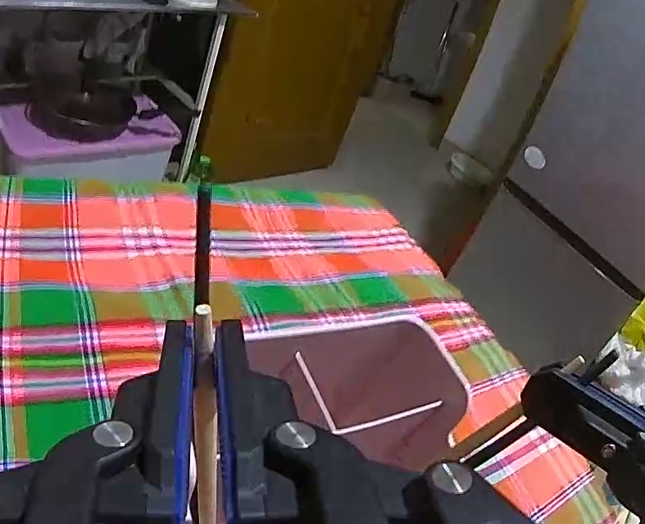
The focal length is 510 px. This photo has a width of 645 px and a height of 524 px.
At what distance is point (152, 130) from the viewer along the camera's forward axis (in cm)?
139.5

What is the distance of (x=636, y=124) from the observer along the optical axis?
0.971 metres

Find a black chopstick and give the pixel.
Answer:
(203, 239)

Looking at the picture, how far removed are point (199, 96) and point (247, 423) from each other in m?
1.490

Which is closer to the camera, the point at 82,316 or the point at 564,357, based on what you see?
the point at 82,316

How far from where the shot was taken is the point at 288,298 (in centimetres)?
45.4

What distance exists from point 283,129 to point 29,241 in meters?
1.635

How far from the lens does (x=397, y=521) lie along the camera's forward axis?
72 mm

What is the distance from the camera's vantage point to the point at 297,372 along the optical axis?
0.248 metres

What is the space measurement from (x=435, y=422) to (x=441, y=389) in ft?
0.060

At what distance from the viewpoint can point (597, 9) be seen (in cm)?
95.1

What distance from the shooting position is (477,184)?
282.2 centimetres

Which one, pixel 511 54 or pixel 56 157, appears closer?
pixel 56 157

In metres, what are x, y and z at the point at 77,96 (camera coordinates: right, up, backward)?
(-0.685, 0.468, -1.251)

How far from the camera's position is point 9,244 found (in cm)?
38.4

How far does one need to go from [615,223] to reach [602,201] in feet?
0.203

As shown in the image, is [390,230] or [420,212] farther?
[420,212]

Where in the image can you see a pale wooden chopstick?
[206,476]

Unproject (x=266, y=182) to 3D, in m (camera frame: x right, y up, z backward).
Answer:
(-0.227, 0.326, -2.049)
